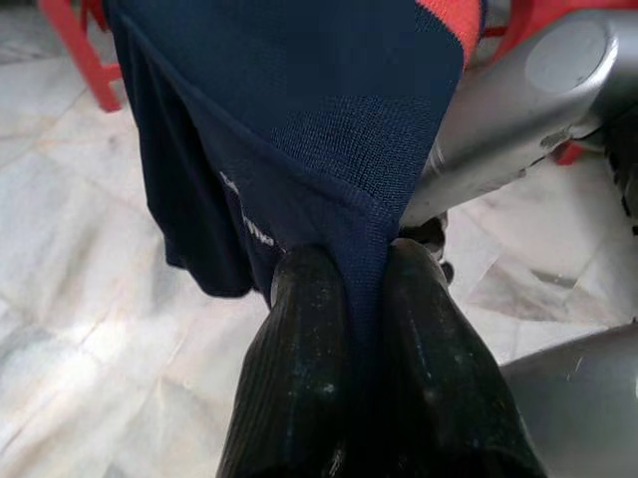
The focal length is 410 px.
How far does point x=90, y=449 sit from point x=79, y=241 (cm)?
44.7

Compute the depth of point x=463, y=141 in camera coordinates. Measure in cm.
31.3

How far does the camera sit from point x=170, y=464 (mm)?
775

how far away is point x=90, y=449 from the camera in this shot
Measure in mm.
786

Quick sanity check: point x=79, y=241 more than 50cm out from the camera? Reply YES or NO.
YES.

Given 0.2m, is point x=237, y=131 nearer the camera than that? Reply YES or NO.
YES.

